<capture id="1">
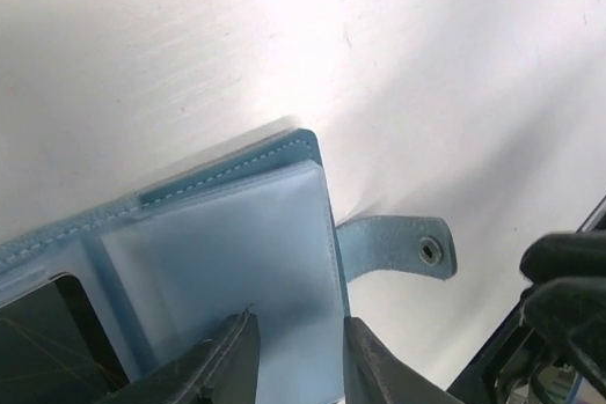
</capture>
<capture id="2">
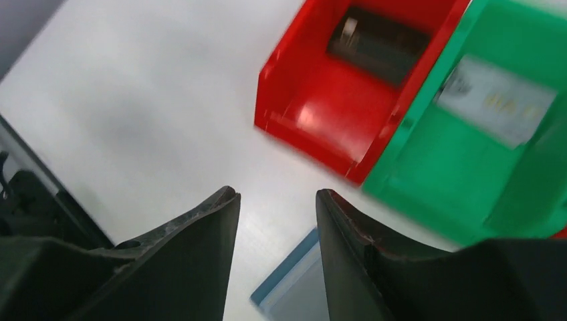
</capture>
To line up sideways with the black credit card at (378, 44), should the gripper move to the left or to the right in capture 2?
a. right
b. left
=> a
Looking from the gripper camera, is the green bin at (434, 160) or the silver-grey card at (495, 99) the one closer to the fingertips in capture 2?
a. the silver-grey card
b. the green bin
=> b
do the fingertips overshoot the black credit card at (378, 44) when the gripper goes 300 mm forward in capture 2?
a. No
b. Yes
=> b
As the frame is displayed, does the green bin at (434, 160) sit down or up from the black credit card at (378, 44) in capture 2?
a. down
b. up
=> a
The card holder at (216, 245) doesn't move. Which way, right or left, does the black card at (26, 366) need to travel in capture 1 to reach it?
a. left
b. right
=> b
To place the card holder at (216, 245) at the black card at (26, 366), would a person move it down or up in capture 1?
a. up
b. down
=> b
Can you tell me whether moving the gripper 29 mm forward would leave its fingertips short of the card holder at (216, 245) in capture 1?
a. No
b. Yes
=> a
